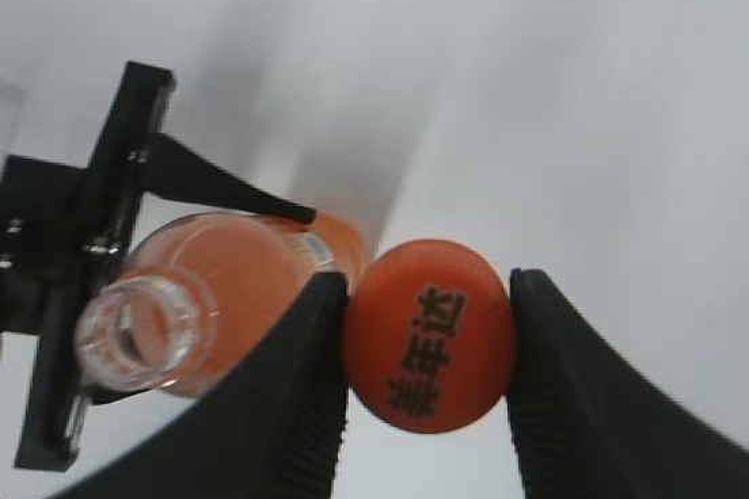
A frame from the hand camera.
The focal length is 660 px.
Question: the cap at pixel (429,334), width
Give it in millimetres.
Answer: Approximately 27 millimetres.

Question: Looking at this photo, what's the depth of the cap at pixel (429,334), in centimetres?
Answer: Roughly 10.2 centimetres.

